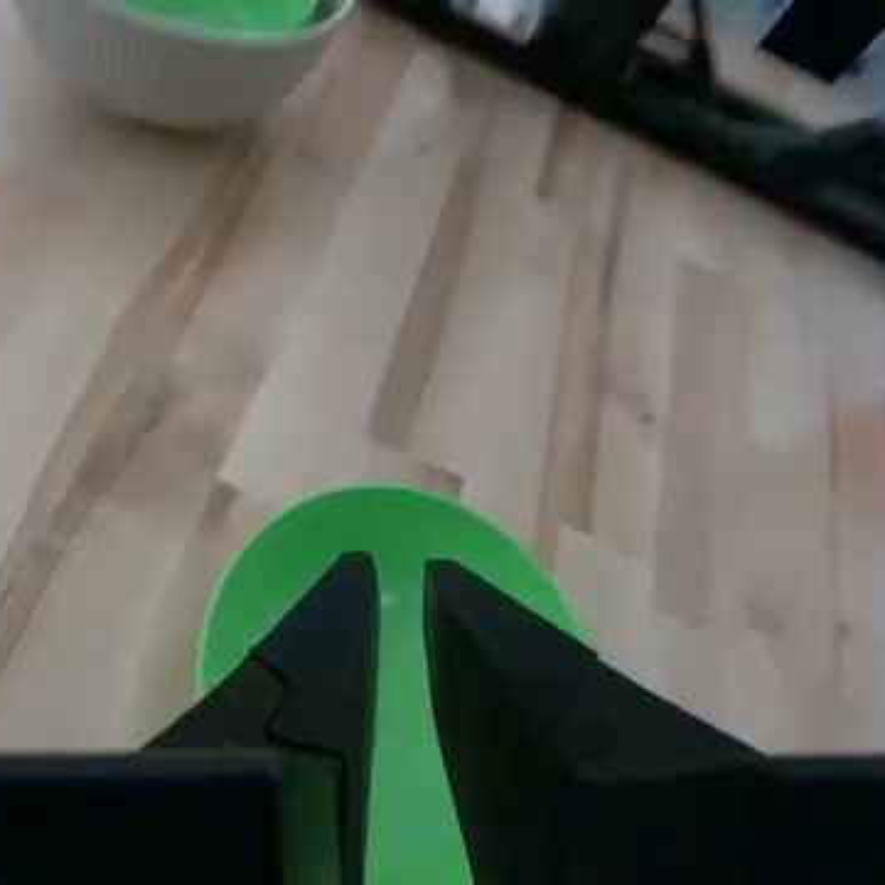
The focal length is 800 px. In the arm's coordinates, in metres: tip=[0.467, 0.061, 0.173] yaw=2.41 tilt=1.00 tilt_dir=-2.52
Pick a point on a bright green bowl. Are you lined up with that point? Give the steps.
Bright green bowl: at (411, 527)
Going straight down, the gripper lands at: (201, 809)
Error right in the picture ≈ 0.053 m
Error up in the picture ≈ 0.081 m
Picture right, in the arm's axes = (cos(yaw), sin(yaw)) = (cos(2.41), sin(2.41)) = (-0.744, 0.668)
Picture up, in the arm's axes = (-sin(yaw), cos(yaw)) = (-0.668, -0.744)
Move = error right × picture right + error up × picture up = 0.053 × (-0.744, 0.668) + 0.081 × (-0.668, -0.744) = (-0.094, -0.025) m
New position = tip + move = (0.467, 0.061) + (-0.094, -0.025) = (0.373, 0.036) m
Distance to move = √((-0.094)² + (-0.025)²) = 0.097 m
Lined up (within 0.02 m)? 0.097 ≥ 0.02, so no
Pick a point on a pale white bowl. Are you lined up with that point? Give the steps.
Pale white bowl: at (188, 77)
Going straight down, the gripper lands at: (201, 809)
Error right in the picture ≈ -0.041 m
Error up in the picture ≈ 0.242 m
Picture right, in the arm's axes = (cos(yaw), sin(yaw)) = (cos(2.41), sin(2.41)) = (-0.744, 0.668)
Picture up, in the arm's axes = (-sin(yaw), cos(yaw)) = (-0.668, -0.744)
Move = error right × picture right + error up × picture up = -0.041 × (-0.744, 0.668) + 0.242 × (-0.668, -0.744) = (-0.131, -0.207) m
New position = tip + move = (0.467, 0.061) + (-0.131, -0.207) = (0.336, -0.146) m
Distance to move = √((-0.131)² + (-0.207)²) = 0.245 m
Lined up (within 0.02 m)? 0.245 ≥ 0.02, so no
